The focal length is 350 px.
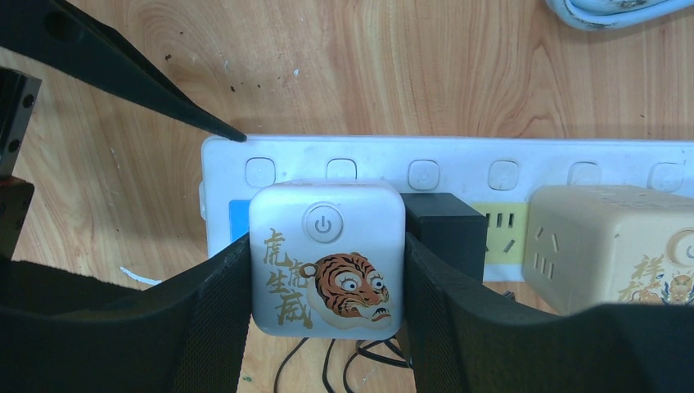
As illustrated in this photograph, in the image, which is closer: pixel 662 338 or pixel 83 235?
pixel 662 338

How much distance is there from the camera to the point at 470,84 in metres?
0.201

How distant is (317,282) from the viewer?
0.407 ft

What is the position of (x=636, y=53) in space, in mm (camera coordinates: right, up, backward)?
(166, 80, -197)

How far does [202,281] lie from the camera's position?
92 millimetres

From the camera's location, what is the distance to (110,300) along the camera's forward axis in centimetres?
16.0

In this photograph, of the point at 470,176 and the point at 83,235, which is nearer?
the point at 470,176

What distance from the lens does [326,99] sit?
203mm

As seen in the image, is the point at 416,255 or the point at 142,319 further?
the point at 416,255

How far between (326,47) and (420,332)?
0.516ft

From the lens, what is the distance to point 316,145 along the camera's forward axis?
17.7cm

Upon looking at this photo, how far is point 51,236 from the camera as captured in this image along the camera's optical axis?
0.720 feet

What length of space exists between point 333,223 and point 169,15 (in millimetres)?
161

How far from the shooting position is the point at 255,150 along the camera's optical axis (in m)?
0.178

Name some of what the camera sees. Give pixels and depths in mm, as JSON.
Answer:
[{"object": "cream cube plug", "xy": [609, 241], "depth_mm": 135}, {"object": "black plug", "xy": [446, 230], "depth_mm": 141}]

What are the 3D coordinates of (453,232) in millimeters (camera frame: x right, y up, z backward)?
(44, -15, -142)

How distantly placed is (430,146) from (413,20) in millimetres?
75

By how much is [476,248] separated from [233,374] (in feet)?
0.334
